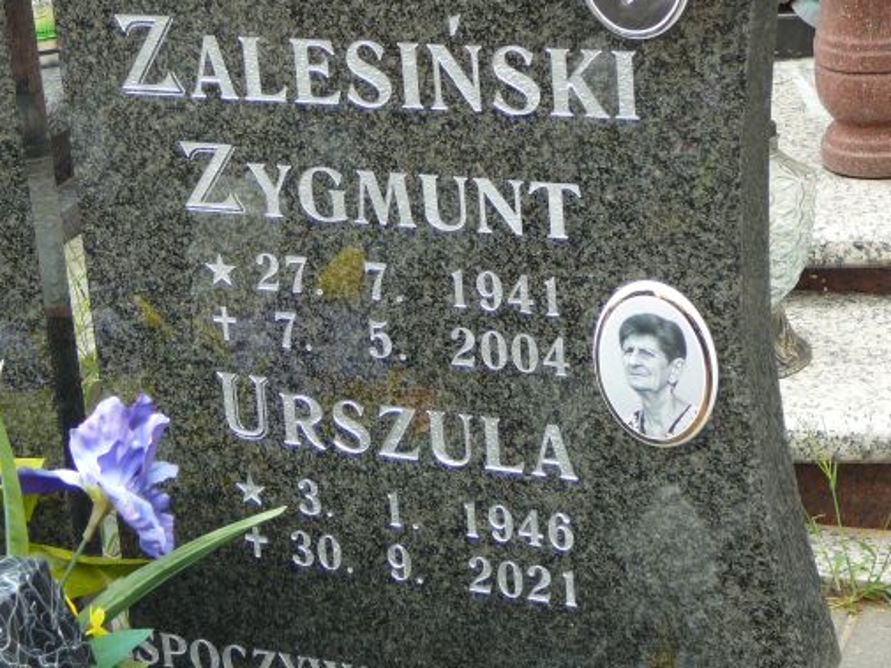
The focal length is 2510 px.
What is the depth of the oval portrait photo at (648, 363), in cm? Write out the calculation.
Endpoints: (658, 281), (658, 447)
Actual span ≈ 11.6 cm
Span in pixels = 447 - 281 = 166 px
Depth = focal length × actual span / span in pixels = 2510 × 11.6 / 166 = 175.4 cm
